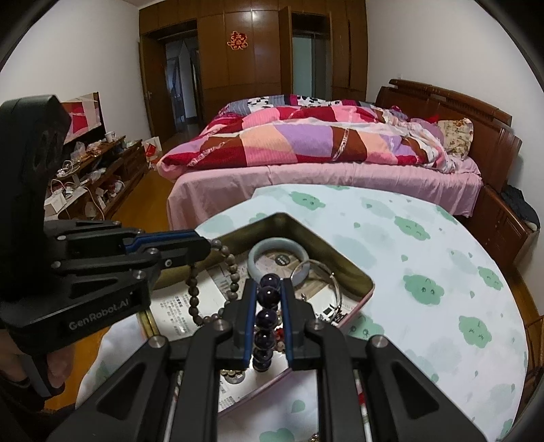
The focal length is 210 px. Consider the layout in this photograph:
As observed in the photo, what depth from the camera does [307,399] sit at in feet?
0.434

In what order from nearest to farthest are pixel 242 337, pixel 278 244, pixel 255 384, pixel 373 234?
pixel 242 337, pixel 255 384, pixel 278 244, pixel 373 234

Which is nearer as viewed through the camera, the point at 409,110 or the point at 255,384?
the point at 255,384

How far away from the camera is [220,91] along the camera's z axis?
2.518 m

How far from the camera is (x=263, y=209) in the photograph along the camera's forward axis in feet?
1.068

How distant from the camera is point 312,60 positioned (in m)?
2.743

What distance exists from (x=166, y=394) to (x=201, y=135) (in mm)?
1258

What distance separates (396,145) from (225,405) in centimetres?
121.9

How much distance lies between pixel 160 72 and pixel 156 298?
3.949 metres

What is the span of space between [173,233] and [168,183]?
75.66 inches

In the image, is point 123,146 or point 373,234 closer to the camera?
point 373,234

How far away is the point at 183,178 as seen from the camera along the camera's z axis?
31.37 inches

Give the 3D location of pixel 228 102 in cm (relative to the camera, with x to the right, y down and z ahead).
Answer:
(-54.4, -193.9, 264.4)

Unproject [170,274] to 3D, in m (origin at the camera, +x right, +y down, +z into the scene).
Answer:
(-0.102, 0.045, 0.205)

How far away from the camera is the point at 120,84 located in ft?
5.213

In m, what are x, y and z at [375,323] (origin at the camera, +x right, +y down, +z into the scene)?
(0.116, 0.096, 0.182)

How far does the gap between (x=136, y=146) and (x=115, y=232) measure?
221.7 centimetres

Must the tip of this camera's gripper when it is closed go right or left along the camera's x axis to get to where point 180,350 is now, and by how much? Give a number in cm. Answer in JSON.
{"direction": "left", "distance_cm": 3.3}

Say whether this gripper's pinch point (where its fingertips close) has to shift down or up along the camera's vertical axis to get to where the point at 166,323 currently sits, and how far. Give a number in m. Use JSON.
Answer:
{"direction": "down", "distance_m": 0.054}

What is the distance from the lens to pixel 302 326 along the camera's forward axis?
0.078 metres

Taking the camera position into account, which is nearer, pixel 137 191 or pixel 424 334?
pixel 424 334

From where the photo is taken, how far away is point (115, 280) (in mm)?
77

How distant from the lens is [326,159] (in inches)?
32.41

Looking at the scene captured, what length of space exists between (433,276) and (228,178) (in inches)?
28.82

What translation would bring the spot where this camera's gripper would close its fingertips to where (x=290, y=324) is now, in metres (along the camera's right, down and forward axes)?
(0.009, 0.001, -0.049)

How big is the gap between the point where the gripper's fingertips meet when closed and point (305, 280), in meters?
0.112

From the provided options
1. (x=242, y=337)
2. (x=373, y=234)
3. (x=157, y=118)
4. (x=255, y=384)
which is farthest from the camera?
(x=157, y=118)
